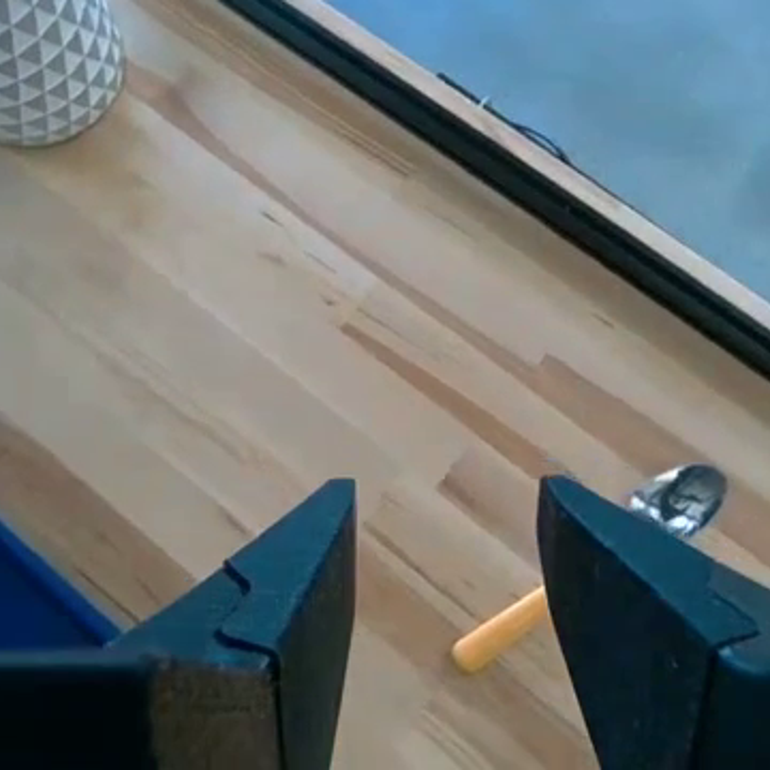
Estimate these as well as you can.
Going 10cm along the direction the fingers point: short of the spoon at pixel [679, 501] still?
yes

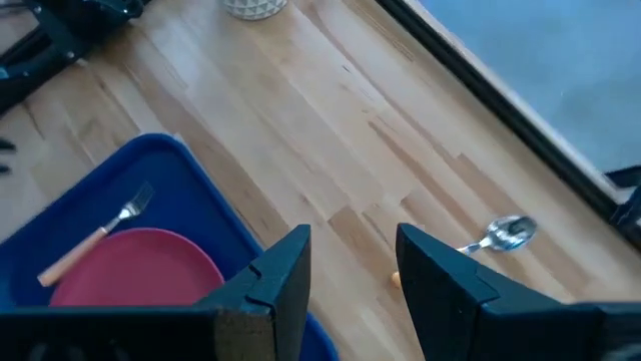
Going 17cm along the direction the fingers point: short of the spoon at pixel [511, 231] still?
yes

